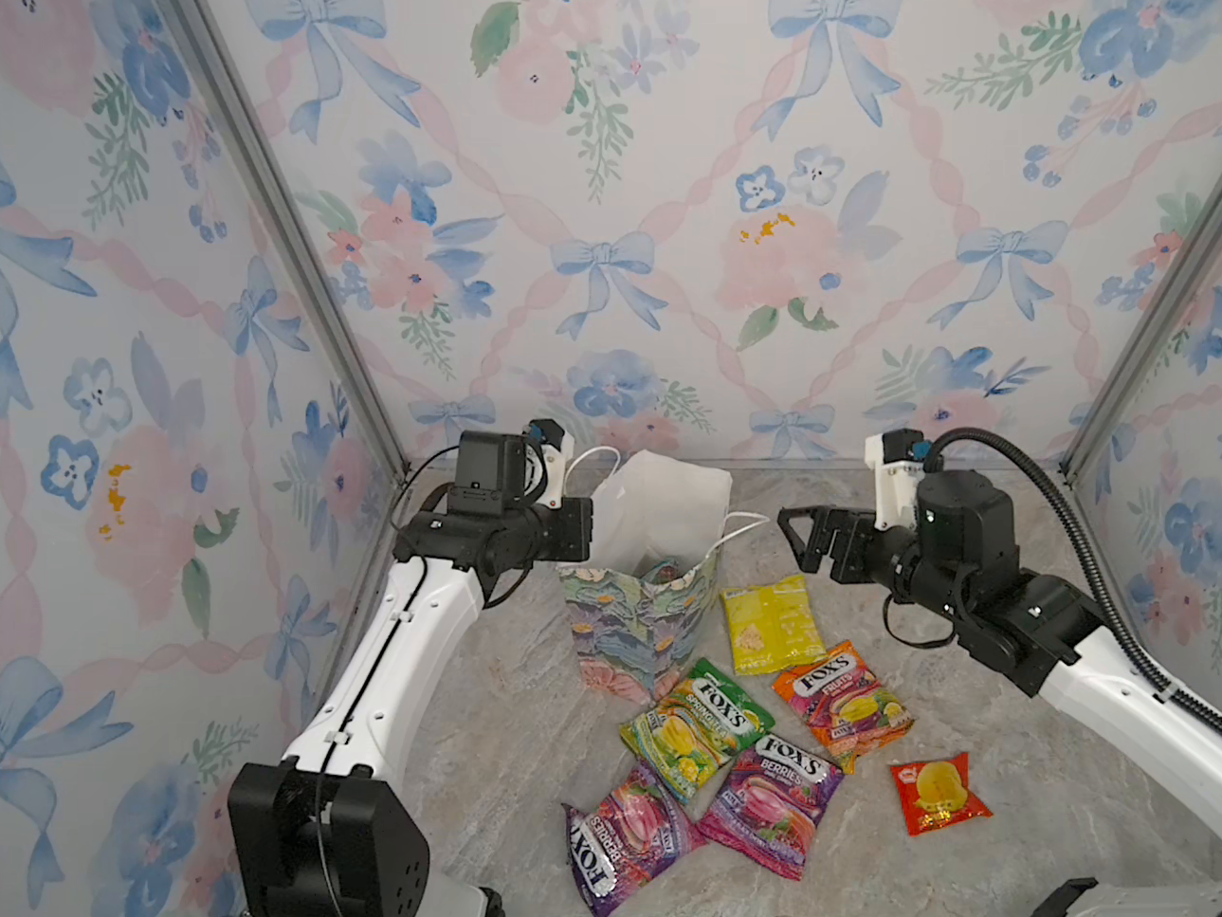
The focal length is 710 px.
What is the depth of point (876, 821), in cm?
85.9
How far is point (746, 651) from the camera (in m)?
0.989
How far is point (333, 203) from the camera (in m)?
0.917
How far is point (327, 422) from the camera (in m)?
1.058
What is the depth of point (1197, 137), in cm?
85.5
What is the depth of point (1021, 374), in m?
1.127
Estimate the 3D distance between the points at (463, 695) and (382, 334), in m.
0.552
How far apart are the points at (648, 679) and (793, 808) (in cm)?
23.2
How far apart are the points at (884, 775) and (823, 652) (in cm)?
17.9
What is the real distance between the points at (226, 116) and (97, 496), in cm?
47.5
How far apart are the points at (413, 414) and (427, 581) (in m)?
0.750
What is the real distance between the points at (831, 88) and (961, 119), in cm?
16.3
